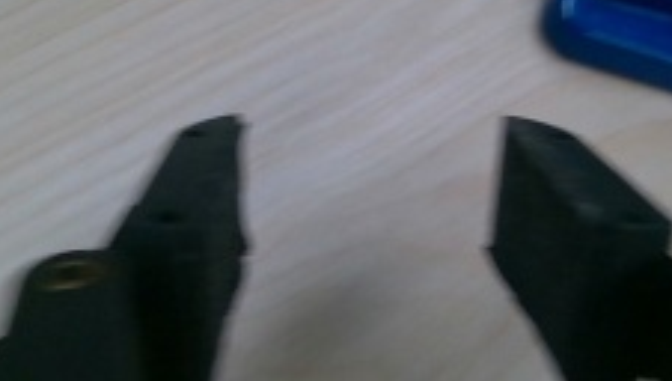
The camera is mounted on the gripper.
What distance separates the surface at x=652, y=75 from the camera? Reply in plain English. Estimated at 148mm.
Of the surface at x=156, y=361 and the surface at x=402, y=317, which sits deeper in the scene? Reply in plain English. The surface at x=402, y=317, I'd say.
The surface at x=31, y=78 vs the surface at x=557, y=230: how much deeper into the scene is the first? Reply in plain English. 71mm behind.
